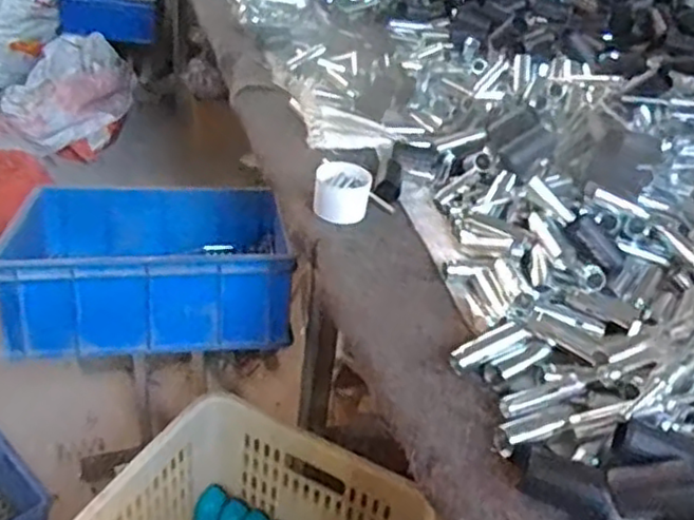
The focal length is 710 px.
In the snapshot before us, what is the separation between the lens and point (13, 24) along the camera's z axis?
6.798ft

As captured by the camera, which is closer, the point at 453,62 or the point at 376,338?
the point at 376,338

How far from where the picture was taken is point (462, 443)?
596 millimetres

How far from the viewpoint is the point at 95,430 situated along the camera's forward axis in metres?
1.248

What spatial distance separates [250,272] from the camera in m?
0.968

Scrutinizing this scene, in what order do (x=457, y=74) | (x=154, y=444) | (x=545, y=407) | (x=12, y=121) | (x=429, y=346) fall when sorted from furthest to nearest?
1. (x=12, y=121)
2. (x=457, y=74)
3. (x=154, y=444)
4. (x=429, y=346)
5. (x=545, y=407)

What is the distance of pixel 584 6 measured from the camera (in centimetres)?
111.8

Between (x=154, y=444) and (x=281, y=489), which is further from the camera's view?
(x=281, y=489)

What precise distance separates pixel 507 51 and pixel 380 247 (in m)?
0.493

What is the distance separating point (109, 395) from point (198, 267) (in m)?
0.473

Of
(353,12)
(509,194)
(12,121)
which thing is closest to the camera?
(509,194)

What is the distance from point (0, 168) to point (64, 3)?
827 mm

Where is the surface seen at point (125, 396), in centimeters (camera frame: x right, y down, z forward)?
(-39.7, 23.9, 128.9)

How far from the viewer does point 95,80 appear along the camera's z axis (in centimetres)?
204.9

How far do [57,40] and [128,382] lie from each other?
48.55 inches

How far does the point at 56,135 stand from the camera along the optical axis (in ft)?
6.203

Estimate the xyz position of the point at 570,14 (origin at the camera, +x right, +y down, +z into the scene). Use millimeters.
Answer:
(366, -404, 1125)

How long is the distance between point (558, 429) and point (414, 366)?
0.132 metres

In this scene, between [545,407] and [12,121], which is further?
[12,121]

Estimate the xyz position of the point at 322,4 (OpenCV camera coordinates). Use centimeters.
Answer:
(-5.4, -55.7, 148.9)

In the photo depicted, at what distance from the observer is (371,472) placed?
0.941 m

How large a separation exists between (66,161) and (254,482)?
1.244 m

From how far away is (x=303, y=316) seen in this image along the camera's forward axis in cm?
98.4
